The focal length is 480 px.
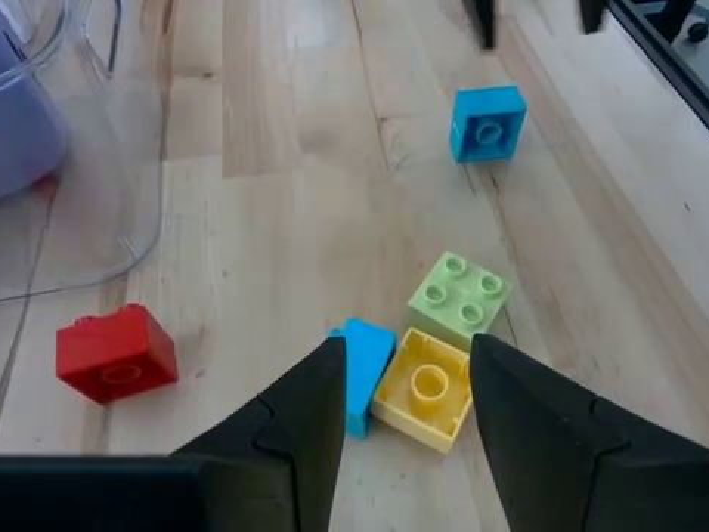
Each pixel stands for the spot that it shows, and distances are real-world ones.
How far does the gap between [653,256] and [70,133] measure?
309 millimetres

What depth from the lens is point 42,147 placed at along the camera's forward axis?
242 millimetres

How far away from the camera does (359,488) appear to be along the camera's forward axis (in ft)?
0.556

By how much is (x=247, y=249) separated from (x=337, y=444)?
154mm

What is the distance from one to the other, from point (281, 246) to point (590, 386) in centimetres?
14.8

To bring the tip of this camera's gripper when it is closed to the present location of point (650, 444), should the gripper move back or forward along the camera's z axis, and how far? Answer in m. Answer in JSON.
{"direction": "back", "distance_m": 0.051}

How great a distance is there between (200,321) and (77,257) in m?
0.074

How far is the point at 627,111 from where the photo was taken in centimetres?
27.7

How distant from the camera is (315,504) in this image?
0.241 feet

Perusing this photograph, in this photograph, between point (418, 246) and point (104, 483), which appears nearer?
point (104, 483)

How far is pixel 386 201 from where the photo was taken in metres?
0.245

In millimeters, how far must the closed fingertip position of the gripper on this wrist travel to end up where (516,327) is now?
110

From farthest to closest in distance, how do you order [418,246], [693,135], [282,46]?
[282,46]
[693,135]
[418,246]

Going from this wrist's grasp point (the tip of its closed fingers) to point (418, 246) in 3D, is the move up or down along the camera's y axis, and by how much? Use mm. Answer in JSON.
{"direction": "up", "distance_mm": 30}

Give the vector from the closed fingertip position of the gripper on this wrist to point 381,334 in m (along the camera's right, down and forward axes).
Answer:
(-0.003, 0.004, 0.060)

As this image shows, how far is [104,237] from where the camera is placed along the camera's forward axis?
9.33 inches

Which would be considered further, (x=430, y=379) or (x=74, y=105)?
(x=74, y=105)

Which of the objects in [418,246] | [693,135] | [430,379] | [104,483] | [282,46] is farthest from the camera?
[282,46]

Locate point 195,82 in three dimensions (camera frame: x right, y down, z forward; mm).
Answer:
(-100, -116, 305)

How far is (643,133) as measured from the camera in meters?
0.266

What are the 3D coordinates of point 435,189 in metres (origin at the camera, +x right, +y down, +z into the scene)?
(0.042, -0.039, 0.248)

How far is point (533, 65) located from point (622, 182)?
0.351ft

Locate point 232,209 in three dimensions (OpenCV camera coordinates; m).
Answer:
(-0.062, -0.029, 0.245)

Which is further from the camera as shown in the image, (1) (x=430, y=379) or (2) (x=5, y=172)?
(2) (x=5, y=172)

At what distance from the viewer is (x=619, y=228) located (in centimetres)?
23.0

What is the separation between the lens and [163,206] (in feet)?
0.812

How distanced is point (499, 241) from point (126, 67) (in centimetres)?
26.4
